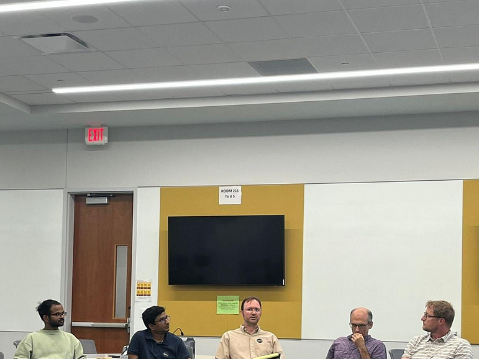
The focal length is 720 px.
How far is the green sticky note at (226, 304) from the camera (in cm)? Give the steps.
Opposite edges: (216, 305), (239, 305)
Physical span ≈ 26.9 cm
Apparent span = 239 - 216 = 23 px
Distance from the camera = focal length × physical span / apparent span = 720 × 26.9 / 23 = 842.1 cm
